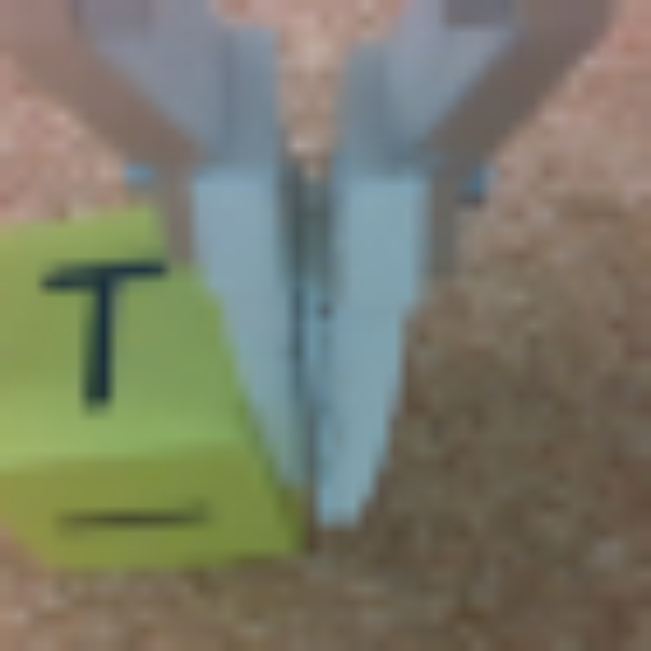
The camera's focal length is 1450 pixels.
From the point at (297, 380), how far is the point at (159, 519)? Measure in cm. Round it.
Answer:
5 cm
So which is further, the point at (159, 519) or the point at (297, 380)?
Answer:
The point at (159, 519)
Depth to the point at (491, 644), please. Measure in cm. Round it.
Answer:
18 cm
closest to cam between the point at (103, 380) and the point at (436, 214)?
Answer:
The point at (436, 214)
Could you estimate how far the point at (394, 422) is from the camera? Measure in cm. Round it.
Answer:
20 cm
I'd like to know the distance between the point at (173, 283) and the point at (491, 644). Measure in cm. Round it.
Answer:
10 cm
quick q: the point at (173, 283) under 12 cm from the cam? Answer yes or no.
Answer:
No
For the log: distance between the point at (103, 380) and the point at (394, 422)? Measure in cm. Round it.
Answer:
7 cm
